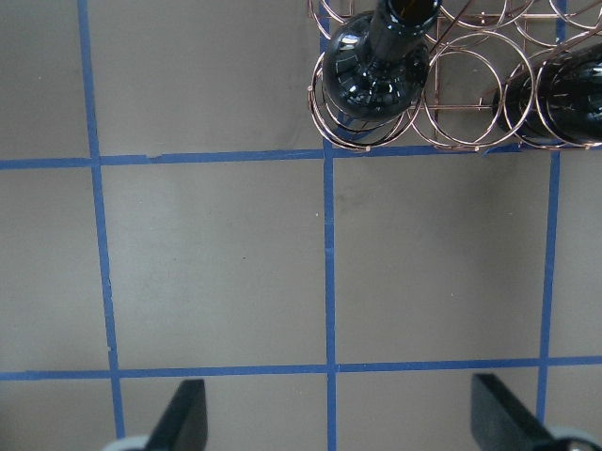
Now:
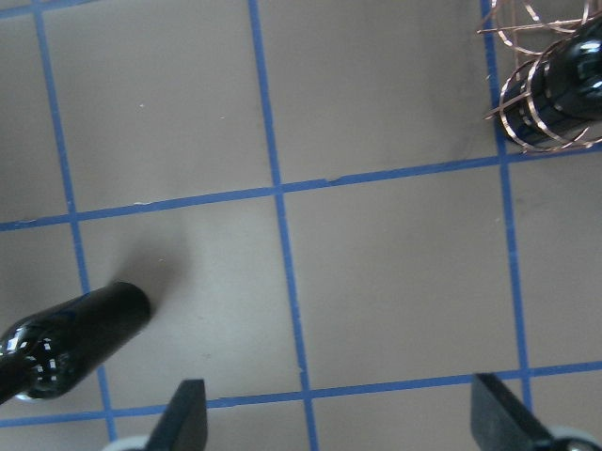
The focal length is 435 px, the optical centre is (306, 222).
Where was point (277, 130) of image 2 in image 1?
[96, 96]
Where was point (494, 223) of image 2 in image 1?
[314, 218]
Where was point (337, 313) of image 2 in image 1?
[150, 294]
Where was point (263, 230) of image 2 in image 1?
[77, 202]
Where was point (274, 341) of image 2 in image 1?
[83, 317]
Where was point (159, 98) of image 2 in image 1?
out of view
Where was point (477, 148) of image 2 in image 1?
[302, 140]
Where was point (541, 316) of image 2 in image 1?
[352, 314]
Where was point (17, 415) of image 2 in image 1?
out of view
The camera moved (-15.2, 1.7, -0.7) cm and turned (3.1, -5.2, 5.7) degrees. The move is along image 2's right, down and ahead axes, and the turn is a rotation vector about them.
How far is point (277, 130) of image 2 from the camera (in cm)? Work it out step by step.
Match in image 1: (96, 96)
Lens distortion: small
With the camera's turn undone = (96, 96) rotated by (-3.1, 5.2, -5.7) degrees = (135, 144)
Parallax in x = 135 − 277 = -142 px
Pixels from centre = 135 − 306 = -171 px
Depth = (focal length × move right − pixels from centre × move ahead) / parallax = (435 × (-15.2) − (-171) × (-0.7)) / (-142) = (-6612 − 119.7) / (-142) = -6731.7 / (-142) = 47.4 cm
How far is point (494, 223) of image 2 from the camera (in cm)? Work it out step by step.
Match in image 1: (314, 218)
Lens distortion: small
With the camera's turn undone = (314, 218) rotated by (-3.1, 5.2, -5.7) degrees = (354, 239)
Parallax in x = 354 − 494 = -140 px
Pixels from centre = 354 − 306 = 48 px
Depth = (focal length × move right − pixels from centre × move ahead) / parallax = (435 × (-15.2) − 48 × (-0.7)) / (-140) = (-6612 − (-33.6)) / (-140) = -6578.4 / (-140) = 47.0 cm
